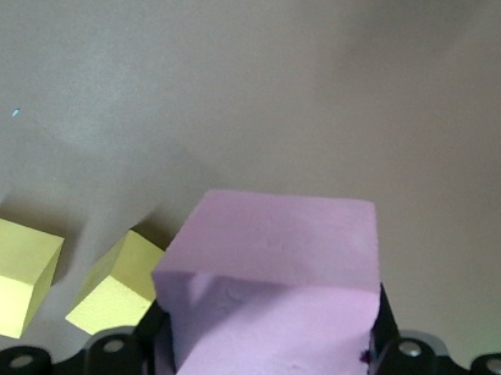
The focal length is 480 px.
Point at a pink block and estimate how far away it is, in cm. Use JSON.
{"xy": [266, 280], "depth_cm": 12.2}
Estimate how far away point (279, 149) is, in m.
0.386
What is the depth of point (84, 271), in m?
0.426
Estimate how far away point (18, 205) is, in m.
0.394
